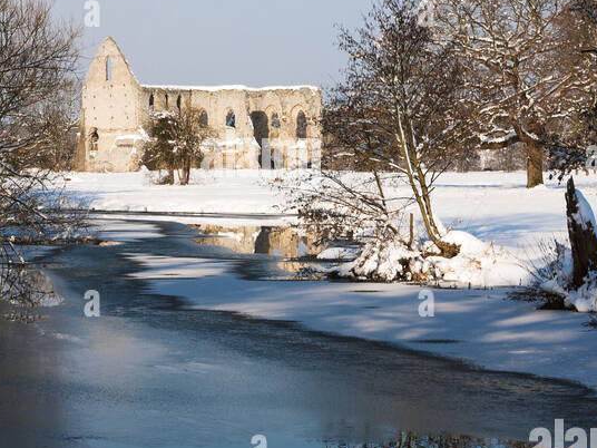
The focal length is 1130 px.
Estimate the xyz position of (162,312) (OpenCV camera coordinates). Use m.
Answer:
(-1.83, 1.19, 15.15)

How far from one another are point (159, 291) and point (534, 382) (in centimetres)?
876

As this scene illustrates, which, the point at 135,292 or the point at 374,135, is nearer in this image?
the point at 135,292

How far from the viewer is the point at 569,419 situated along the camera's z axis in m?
8.50

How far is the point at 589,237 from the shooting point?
1550 centimetres

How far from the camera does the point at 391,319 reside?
14499 millimetres

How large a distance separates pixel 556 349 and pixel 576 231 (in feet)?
12.9

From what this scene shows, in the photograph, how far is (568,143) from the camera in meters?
12.6

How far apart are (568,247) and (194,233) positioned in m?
18.0

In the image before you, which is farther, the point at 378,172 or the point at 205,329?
the point at 378,172

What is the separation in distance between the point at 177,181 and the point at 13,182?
47.0m

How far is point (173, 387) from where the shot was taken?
9.67 m

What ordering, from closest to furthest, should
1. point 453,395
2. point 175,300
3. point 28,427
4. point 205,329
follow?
1. point 28,427
2. point 453,395
3. point 205,329
4. point 175,300

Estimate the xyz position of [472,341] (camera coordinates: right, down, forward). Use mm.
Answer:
(1921, 1296, 12602)

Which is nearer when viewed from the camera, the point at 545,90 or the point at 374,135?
the point at 374,135

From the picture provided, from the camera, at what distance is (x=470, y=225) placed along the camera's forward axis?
27.6 meters

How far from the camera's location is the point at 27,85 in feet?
69.3

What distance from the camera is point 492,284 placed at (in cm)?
1879

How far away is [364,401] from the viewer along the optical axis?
9.12 m

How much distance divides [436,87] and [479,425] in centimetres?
1384

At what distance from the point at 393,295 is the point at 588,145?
5.85 m

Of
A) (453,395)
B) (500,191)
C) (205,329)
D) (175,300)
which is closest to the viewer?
(453,395)

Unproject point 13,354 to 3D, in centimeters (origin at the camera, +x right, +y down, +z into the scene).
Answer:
(-289, 133, 1142)
